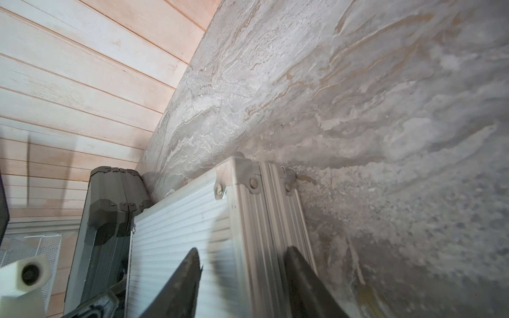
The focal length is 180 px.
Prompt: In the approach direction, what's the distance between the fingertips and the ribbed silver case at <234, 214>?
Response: 7 millimeters

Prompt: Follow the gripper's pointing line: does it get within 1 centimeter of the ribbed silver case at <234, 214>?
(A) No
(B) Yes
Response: A

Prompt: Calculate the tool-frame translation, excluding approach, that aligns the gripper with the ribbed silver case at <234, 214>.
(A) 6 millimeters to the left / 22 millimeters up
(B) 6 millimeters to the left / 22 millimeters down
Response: A

